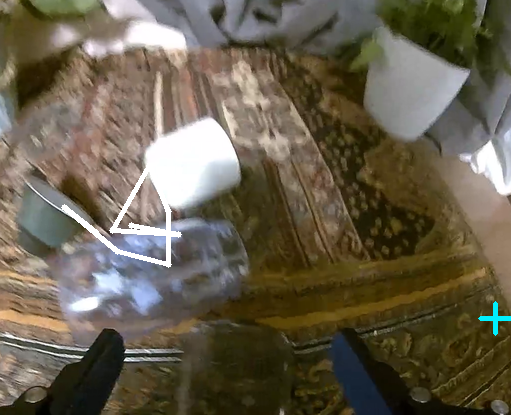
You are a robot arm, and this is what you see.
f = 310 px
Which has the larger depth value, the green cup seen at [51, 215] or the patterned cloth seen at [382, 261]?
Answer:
the patterned cloth
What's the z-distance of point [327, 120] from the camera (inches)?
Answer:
16.3 inches
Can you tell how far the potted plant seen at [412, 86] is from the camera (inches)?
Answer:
13.7 inches
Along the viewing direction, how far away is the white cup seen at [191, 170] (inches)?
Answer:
9.8 inches
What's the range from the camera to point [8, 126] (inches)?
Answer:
12.9 inches
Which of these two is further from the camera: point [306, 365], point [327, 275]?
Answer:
point [327, 275]
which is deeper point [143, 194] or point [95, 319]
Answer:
point [143, 194]
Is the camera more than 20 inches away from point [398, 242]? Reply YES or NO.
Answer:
NO
